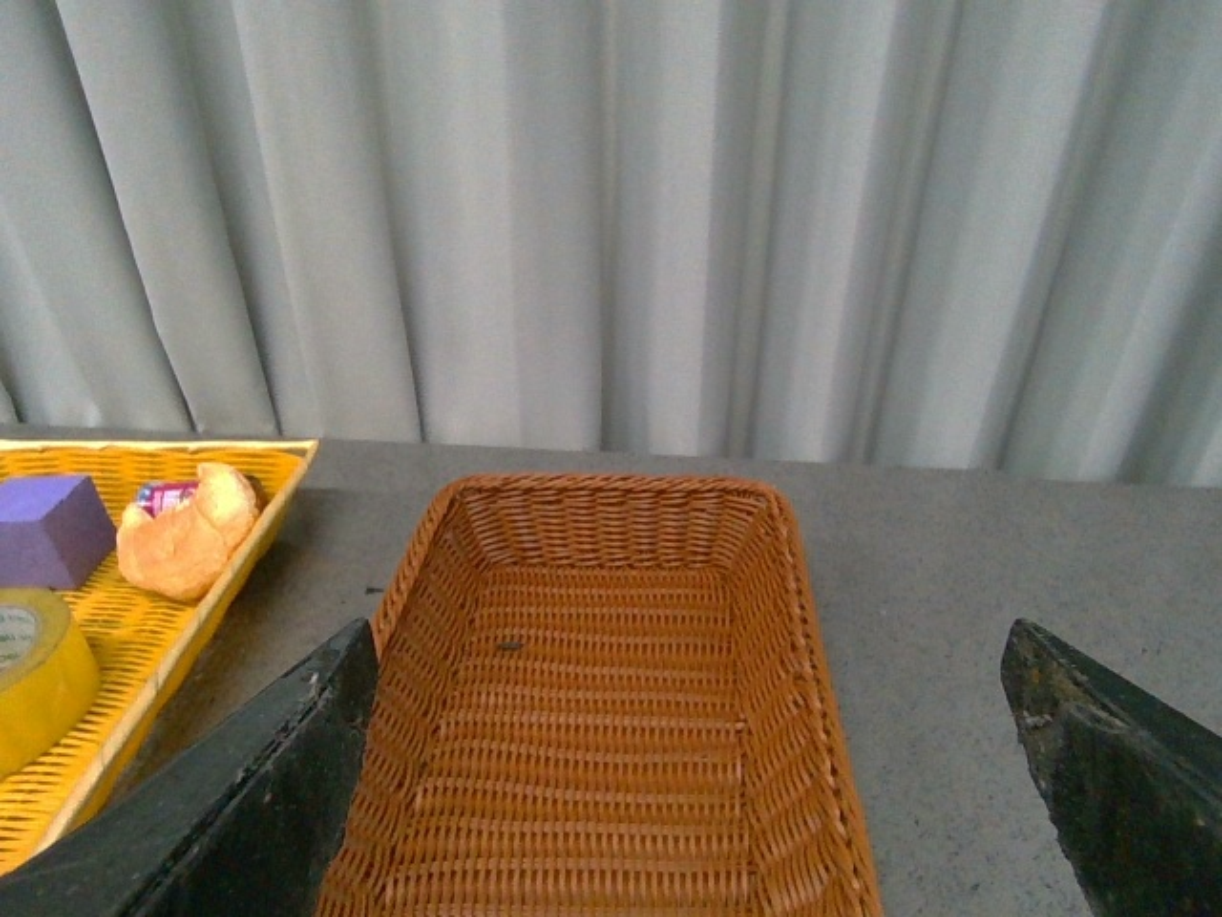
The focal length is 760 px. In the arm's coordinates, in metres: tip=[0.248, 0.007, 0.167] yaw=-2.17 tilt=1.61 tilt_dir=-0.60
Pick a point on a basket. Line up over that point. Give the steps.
Basket: pixel (604, 726)
Where the gripper would land: below the picture
Error right in the picture ≈ -0.018 m
Error up in the picture ≈ 0.227 m
Picture right, in the arm's axes = (cos(yaw), sin(yaw)) = (cos(-2.17), sin(-2.17)) = (-0.564, -0.826)
Picture up, in the arm's axes = (-sin(yaw), cos(yaw)) = (0.826, -0.564)
Move = error right × picture right + error up × picture up = -0.018 × (-0.564, -0.826) + 0.227 × (0.826, -0.564) = (0.198, -0.113) m
New position = tip + move = (0.248, 0.007) + (0.198, -0.113) = (0.446, -0.106) m
Distance to move = √(0.198² + (-0.113)²) = 0.228 m
Already lined up (within 0.02 m)? 0.228 ≥ 0.02, so no
